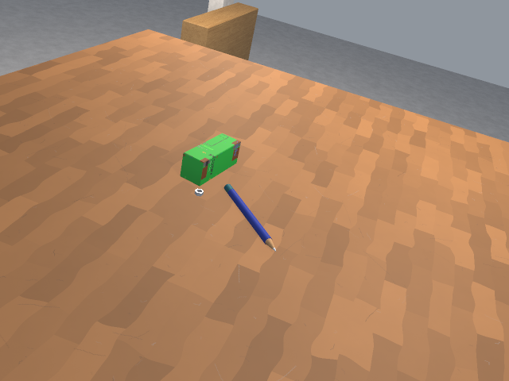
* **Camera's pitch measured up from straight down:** 59 deg
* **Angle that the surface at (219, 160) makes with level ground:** 90 deg
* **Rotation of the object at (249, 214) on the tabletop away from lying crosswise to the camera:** 63 deg
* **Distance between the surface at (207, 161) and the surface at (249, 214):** 93 mm
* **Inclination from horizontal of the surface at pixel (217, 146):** 0 deg
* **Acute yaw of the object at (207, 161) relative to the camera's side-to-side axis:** 59 deg
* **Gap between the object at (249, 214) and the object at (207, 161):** 27 mm
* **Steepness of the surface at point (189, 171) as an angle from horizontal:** 90 deg
